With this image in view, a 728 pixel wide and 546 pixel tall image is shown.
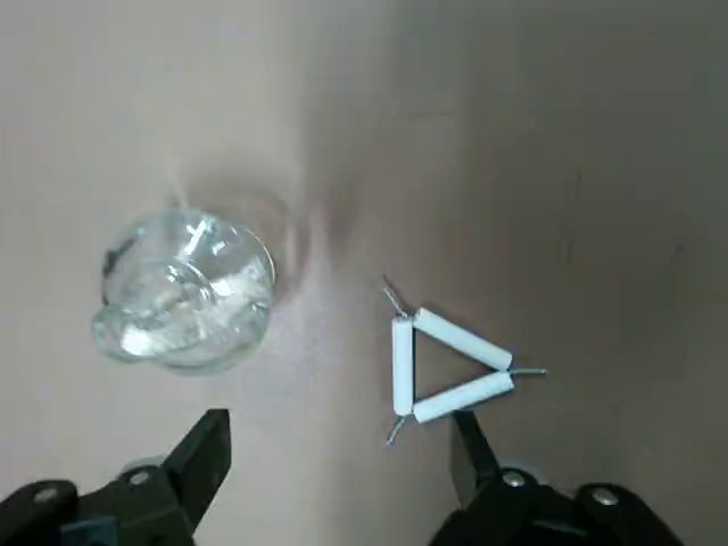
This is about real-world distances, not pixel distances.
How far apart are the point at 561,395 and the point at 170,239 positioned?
222 millimetres

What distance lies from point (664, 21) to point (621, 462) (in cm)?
22.7

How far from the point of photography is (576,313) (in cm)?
23.0

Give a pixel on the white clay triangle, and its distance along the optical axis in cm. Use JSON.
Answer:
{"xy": [446, 367], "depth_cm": 24.4}

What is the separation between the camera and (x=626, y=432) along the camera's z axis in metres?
0.246

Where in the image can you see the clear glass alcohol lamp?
[185, 290]

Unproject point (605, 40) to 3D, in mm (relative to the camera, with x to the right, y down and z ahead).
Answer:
(107, -107, 195)

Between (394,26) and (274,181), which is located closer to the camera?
(394,26)

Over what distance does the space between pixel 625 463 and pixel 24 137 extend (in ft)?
1.225

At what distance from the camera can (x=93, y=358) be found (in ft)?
0.853

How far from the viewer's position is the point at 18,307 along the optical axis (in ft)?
0.835

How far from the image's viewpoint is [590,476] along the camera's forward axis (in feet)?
0.837

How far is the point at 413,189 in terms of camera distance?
0.718ft

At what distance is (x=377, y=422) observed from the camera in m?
0.257

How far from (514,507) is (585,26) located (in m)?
0.202

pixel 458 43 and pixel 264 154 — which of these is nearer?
pixel 458 43

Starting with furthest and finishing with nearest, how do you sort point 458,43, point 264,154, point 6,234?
1. point 6,234
2. point 264,154
3. point 458,43

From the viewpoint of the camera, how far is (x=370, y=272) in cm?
23.2

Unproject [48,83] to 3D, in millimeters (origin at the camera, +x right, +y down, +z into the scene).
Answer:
(-159, -98, 219)
